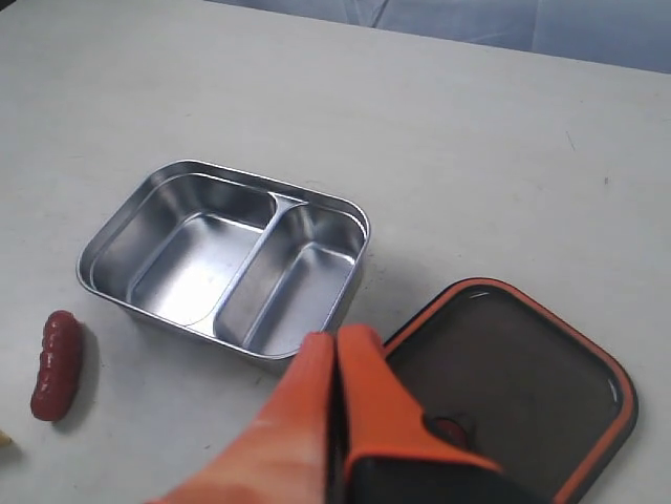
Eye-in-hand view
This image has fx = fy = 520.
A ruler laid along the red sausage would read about 8.8 cm.
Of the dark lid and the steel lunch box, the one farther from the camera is the steel lunch box.
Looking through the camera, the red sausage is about 40.2 cm away.
